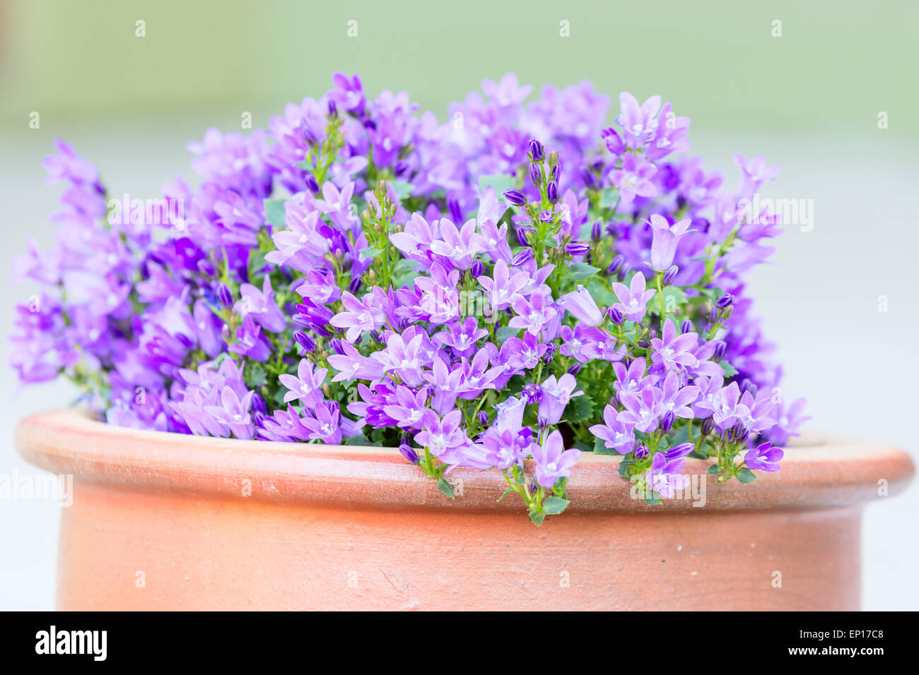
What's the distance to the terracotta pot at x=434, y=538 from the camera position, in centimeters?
Depth: 50.6 centimeters.
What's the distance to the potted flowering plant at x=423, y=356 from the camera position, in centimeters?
Depth: 49.8 centimeters.
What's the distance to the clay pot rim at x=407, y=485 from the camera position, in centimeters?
Depth: 49.7 centimeters.
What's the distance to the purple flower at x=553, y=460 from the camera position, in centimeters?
Depth: 48.2 centimeters.
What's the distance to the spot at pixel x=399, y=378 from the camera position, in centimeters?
Depth: 49.5 centimeters.
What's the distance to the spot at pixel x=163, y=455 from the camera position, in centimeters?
Depth: 52.3 centimeters.
